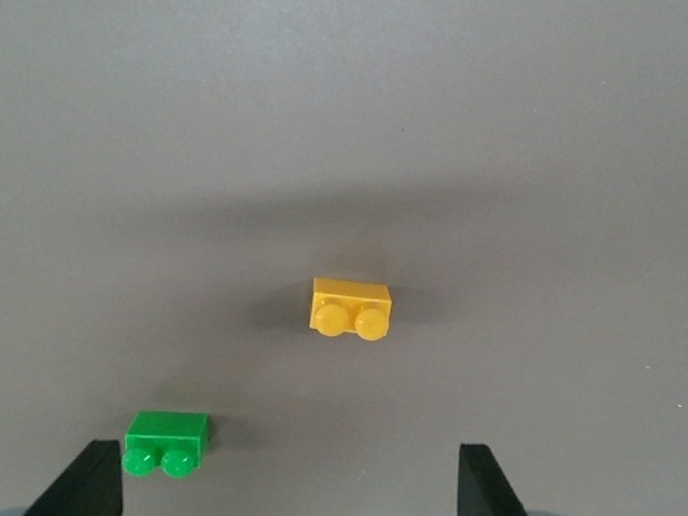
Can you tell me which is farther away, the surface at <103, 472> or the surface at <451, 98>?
The surface at <451, 98>
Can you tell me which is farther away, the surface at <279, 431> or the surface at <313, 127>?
The surface at <279, 431>
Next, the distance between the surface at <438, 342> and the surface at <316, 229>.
149 millimetres
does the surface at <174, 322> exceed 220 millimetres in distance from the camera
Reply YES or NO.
YES
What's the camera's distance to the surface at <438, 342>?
507 millimetres
